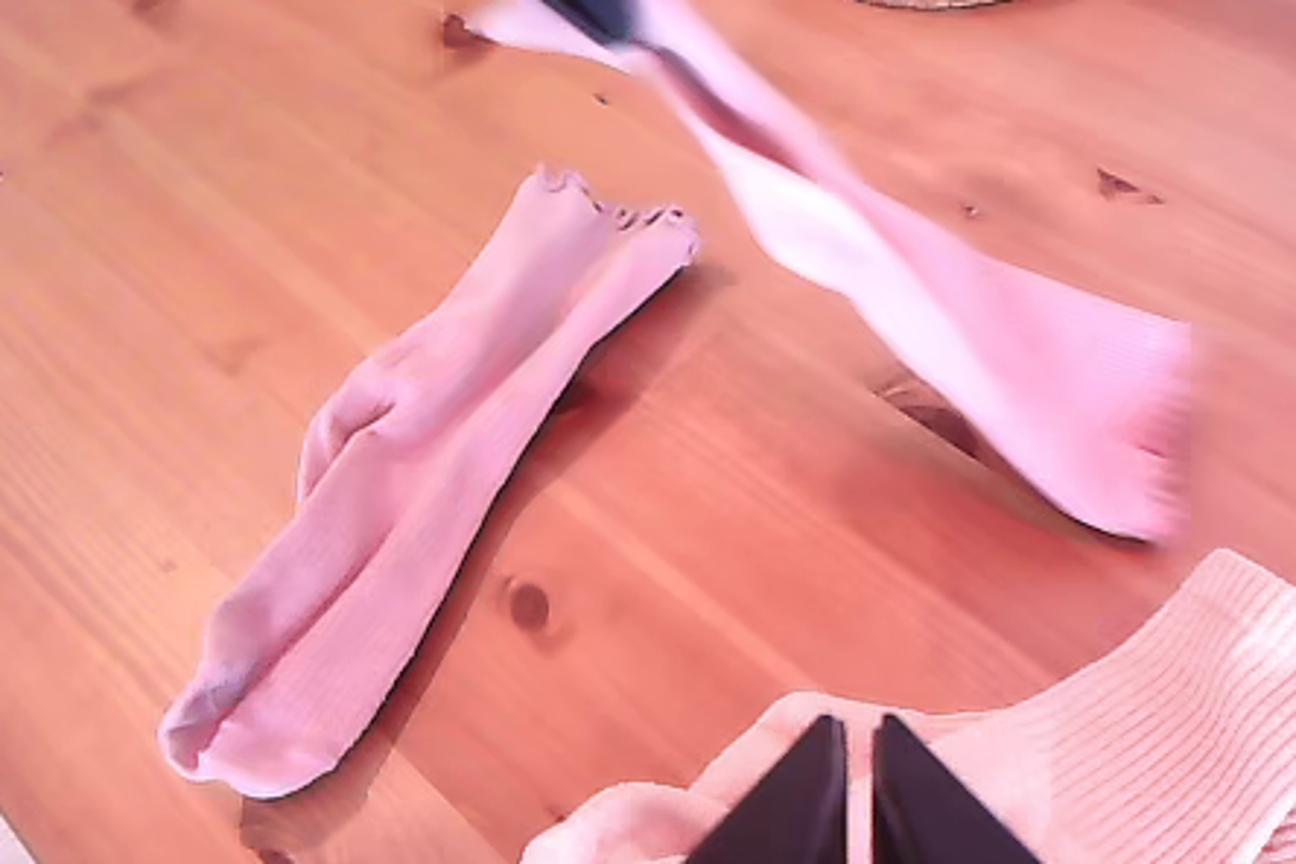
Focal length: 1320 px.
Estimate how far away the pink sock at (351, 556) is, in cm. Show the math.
Actual size ≈ 22.5 cm
Edges: (198, 777), (594, 206)
Size in the image = √((594 − 198)² + (777 − 206)²) = 695 px
Depth = focal length × actual size ÷ size in the image = 1320 × 22.5 ÷ 695 = 42.7 cm
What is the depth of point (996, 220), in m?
0.490
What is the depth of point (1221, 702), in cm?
34.2
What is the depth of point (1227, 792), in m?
0.332
